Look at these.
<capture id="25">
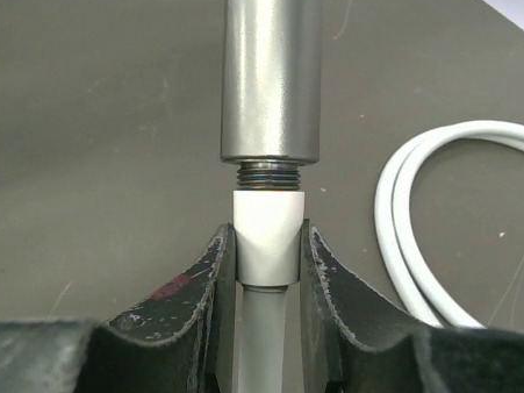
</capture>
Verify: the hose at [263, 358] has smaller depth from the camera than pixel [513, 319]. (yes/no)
yes
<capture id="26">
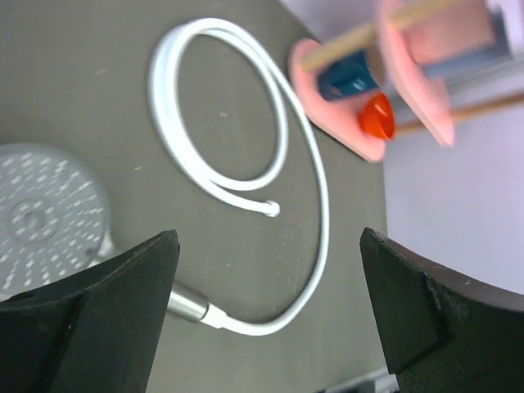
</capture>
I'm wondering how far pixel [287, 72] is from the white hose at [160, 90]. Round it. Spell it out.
thirty centimetres
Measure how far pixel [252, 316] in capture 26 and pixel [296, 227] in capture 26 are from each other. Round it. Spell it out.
seventeen centimetres
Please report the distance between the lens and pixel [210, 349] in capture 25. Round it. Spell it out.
nine centimetres
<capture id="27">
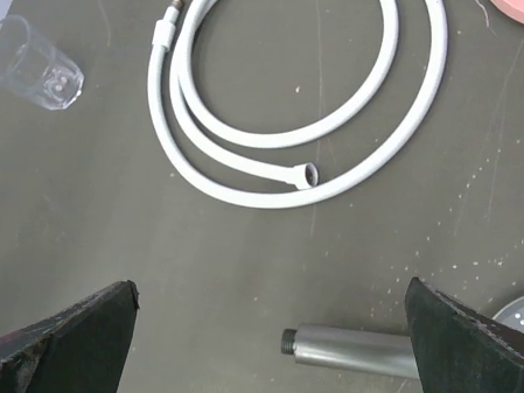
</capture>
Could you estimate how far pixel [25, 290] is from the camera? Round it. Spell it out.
fifty-four centimetres
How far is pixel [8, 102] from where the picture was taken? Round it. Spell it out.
sixty-six centimetres
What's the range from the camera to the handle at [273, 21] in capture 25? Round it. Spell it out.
thirteen centimetres
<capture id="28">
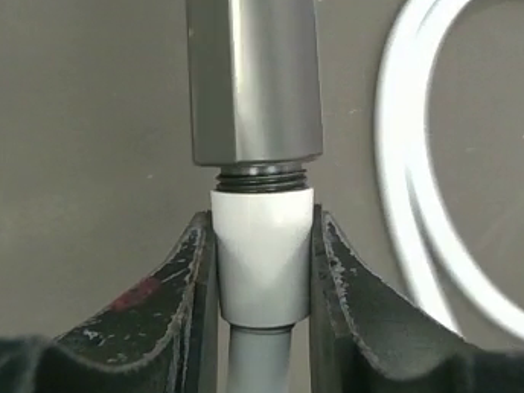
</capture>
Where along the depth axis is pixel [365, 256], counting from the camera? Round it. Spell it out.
thirty centimetres
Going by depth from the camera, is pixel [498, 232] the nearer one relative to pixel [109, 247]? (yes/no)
no
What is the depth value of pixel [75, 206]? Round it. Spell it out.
twenty-five centimetres
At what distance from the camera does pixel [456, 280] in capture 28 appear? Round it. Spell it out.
thirty-two centimetres
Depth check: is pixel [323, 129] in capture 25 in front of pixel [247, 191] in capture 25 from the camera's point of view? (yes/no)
no
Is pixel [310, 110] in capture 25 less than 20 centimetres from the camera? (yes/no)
yes
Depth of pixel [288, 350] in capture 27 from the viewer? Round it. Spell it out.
thirty-four centimetres
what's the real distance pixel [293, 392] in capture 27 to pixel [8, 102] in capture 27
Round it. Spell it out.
fifty-six centimetres
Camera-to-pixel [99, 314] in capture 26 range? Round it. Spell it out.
eight centimetres
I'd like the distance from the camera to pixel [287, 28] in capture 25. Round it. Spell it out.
thirteen centimetres
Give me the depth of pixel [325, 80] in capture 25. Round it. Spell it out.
forty-seven centimetres
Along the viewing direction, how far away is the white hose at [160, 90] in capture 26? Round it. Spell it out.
thirty-seven centimetres
